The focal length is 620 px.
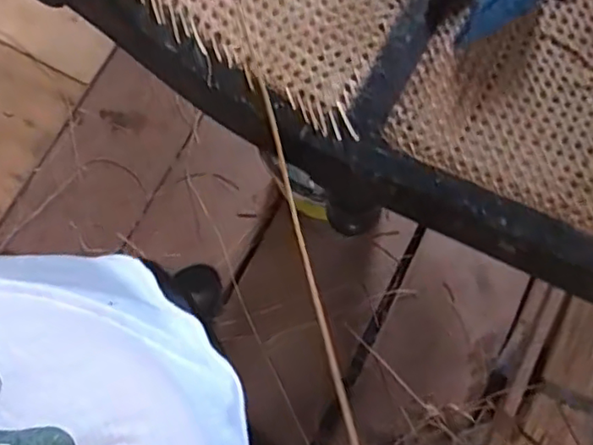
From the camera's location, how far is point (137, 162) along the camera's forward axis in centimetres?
138.1

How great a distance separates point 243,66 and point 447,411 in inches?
34.77

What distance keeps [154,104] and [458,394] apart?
0.91m

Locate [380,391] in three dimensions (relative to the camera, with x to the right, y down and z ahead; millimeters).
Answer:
(170, 342, 1249)

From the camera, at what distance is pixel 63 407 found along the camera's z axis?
27.1 cm

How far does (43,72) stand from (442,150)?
44.89 inches

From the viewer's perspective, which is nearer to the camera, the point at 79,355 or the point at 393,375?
the point at 79,355

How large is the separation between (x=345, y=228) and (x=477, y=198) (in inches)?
12.71

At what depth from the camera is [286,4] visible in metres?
0.61

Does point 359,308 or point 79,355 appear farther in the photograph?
point 359,308

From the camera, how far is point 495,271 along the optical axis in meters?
1.28

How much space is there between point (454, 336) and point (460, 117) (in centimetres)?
77.9

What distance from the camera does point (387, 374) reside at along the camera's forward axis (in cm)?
125.5

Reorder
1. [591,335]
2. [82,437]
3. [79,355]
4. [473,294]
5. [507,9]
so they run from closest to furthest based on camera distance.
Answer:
[82,437] → [79,355] → [507,9] → [591,335] → [473,294]

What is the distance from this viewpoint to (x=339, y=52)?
2.048 ft

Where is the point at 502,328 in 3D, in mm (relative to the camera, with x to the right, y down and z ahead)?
(422, 218, 1268)

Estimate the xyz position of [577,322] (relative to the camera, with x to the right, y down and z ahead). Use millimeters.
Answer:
(531, 190, 1170)

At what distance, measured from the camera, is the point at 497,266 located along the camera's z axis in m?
1.28

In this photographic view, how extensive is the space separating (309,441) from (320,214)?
1.499ft

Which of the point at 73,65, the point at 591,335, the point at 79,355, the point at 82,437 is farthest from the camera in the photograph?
the point at 73,65

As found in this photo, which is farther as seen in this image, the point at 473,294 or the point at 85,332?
the point at 473,294

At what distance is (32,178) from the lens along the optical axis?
136.0 centimetres

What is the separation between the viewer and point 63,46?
4.688ft
